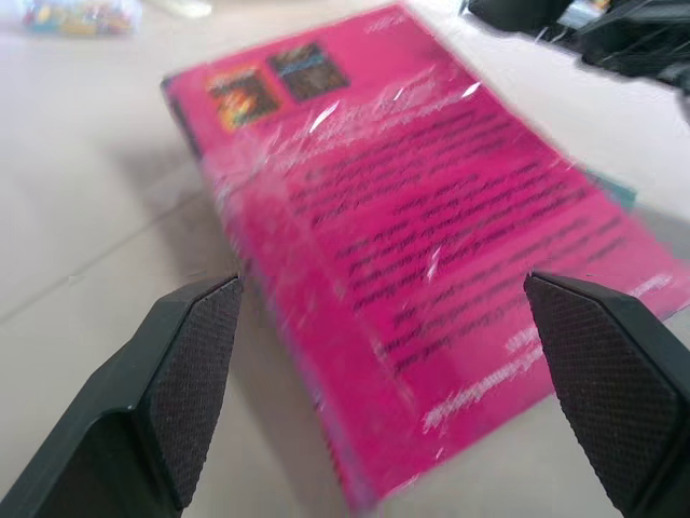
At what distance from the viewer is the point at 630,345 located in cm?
6.7

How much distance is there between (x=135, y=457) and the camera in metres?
0.06

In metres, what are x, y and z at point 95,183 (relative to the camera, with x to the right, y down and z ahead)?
(-0.138, -0.043, 0.231)

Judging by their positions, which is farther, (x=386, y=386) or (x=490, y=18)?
(x=490, y=18)

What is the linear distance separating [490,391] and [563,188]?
0.10m

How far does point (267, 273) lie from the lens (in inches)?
6.27

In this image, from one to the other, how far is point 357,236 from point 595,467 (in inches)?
4.32

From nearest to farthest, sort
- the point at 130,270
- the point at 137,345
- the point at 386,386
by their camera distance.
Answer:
1. the point at 137,345
2. the point at 386,386
3. the point at 130,270

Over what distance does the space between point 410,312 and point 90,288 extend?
142 millimetres

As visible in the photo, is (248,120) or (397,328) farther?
(248,120)

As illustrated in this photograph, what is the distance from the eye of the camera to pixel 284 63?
0.22 metres

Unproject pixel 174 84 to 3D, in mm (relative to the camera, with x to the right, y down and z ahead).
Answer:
(-88, -91, 216)

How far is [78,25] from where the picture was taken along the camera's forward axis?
0.34 m

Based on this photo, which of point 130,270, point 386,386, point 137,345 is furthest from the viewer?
point 130,270

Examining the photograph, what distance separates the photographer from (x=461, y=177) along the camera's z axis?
18.2cm

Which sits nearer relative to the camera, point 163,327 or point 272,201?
point 163,327

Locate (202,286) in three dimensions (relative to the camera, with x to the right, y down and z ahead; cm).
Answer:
(-3.0, 0.5, 8.9)

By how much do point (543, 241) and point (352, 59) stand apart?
13.5 centimetres

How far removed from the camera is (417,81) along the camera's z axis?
0.21 metres

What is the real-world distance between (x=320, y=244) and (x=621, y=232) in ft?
0.40

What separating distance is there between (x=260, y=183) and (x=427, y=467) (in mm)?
126

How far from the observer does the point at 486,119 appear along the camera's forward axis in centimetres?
20.0

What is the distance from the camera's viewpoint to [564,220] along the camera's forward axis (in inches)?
6.79
